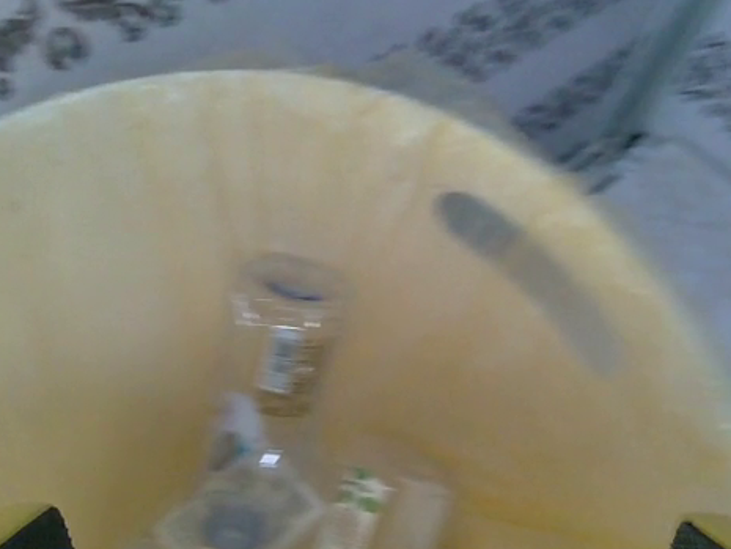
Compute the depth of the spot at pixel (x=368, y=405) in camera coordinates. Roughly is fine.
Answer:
Approx. 33 centimetres
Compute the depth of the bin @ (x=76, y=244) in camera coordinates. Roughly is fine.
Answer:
Approx. 23 centimetres
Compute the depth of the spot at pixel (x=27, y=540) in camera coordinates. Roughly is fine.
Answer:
Approx. 8 centimetres
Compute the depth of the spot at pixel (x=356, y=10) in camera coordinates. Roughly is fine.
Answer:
Approx. 28 centimetres
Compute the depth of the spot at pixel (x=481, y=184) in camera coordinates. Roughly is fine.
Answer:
Approx. 22 centimetres
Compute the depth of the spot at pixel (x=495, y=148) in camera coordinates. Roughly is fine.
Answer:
Approx. 21 centimetres
